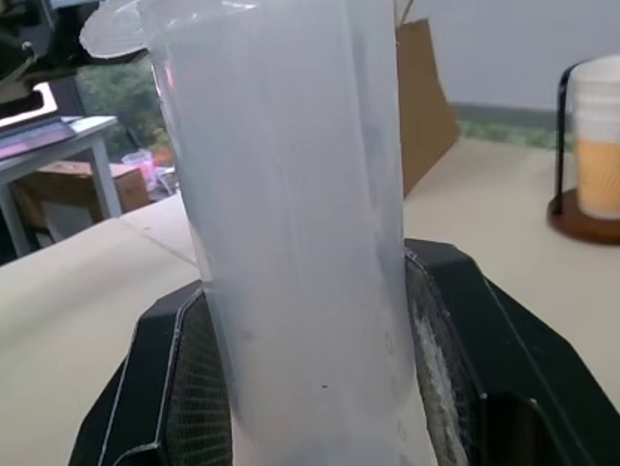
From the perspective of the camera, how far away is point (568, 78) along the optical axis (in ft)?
1.579

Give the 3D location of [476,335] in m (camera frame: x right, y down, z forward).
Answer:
(0.019, 0.012, 0.068)

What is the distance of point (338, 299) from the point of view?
8.5 cm

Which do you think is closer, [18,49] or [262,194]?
[262,194]

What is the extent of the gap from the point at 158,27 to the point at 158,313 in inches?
1.56

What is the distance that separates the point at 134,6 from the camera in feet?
0.261

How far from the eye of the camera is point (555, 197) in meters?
0.537

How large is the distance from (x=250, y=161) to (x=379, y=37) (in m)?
0.024

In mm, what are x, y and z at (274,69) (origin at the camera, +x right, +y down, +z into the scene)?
(-5, -21, 77)

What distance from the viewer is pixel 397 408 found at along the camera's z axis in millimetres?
94

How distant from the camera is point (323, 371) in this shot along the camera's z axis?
0.088 meters

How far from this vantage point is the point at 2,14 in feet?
0.818

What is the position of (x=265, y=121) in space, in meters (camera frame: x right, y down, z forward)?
(-0.006, -0.015, 0.079)

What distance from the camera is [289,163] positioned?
0.080m

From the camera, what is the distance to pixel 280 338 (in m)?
0.087

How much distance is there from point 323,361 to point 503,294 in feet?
0.090

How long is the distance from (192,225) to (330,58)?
0.031 meters

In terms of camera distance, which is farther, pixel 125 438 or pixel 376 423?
pixel 376 423

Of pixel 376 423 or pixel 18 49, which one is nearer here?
pixel 376 423

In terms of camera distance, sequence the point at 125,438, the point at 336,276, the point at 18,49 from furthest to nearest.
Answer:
the point at 18,49 > the point at 336,276 > the point at 125,438

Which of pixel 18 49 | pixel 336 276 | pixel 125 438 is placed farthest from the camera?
pixel 18 49

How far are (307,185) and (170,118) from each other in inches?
0.86
